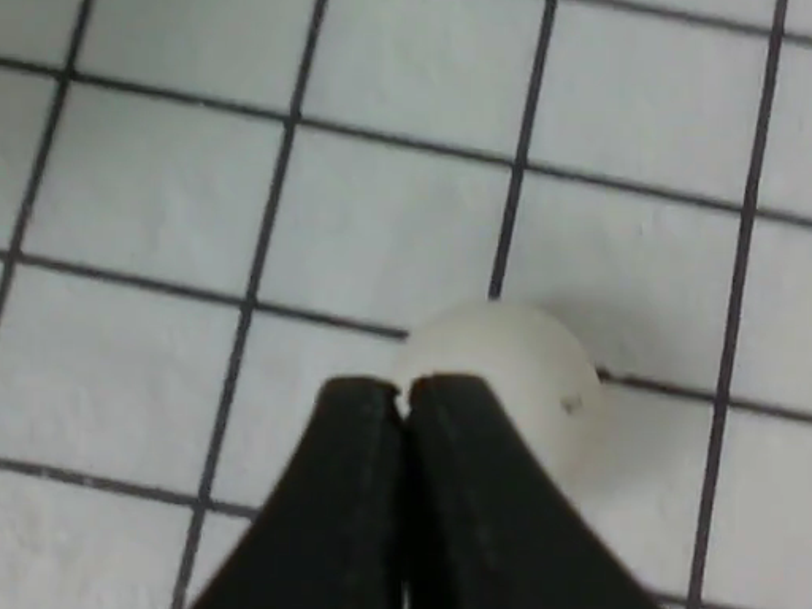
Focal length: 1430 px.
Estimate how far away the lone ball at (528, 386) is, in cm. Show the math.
Real size ≈ 3.4 cm
Edges: (416, 329), (597, 422)
Size in pixels = √((597 - 416)² + (422 - 329)²) = 203 px
Depth = focal length × real size / size in pixels = 1430 × 3.4 / 203 = 24.0 cm
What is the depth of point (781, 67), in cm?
24.4
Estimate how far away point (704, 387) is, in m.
0.244
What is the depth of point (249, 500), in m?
0.241
